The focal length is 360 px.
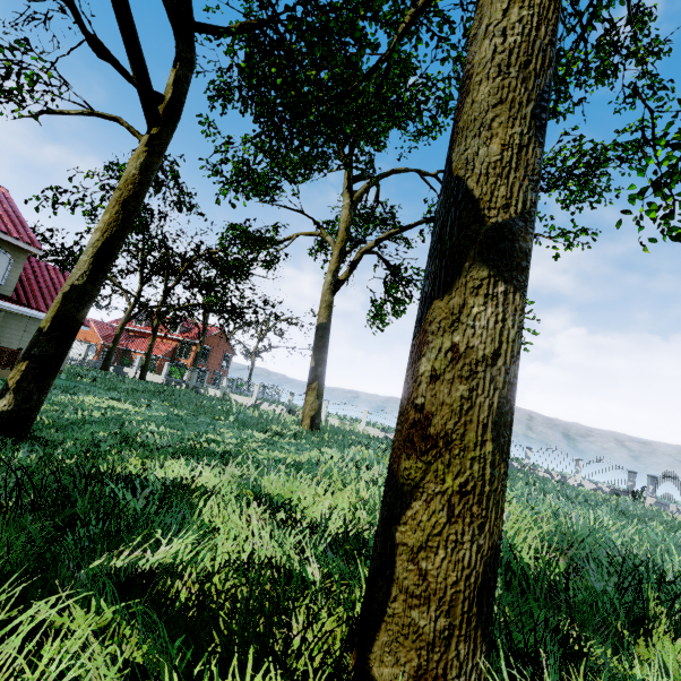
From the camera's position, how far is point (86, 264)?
25.8ft

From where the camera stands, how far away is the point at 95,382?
21817mm

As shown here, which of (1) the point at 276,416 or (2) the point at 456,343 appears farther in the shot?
(1) the point at 276,416

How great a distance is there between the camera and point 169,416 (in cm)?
1567

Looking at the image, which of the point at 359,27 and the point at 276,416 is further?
the point at 276,416

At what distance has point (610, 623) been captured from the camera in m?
4.92

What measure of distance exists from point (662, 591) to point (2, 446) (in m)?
11.3

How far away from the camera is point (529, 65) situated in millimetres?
2920

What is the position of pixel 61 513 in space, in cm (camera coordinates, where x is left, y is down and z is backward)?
(360, 223, -469)

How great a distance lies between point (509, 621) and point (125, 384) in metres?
24.8

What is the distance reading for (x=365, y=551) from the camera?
5254 mm

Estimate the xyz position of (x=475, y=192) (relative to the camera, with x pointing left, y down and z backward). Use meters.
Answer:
(-1.08, -1.18, -2.87)

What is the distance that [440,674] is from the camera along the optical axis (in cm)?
251

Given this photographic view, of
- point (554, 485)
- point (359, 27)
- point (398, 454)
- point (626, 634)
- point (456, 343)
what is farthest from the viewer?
point (554, 485)

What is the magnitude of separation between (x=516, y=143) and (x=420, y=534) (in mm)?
3095

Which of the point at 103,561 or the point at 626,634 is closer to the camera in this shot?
the point at 103,561

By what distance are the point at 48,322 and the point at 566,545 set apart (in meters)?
10.6

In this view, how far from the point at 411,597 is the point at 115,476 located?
513 centimetres

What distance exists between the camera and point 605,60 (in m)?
17.8

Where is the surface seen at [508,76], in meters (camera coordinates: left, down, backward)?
(-1.36, -2.14, -2.90)

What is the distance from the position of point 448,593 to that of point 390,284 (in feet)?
83.4

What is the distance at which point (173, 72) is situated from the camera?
955 cm

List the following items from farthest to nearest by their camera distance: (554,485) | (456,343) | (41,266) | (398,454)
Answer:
(41,266) > (554,485) > (398,454) > (456,343)
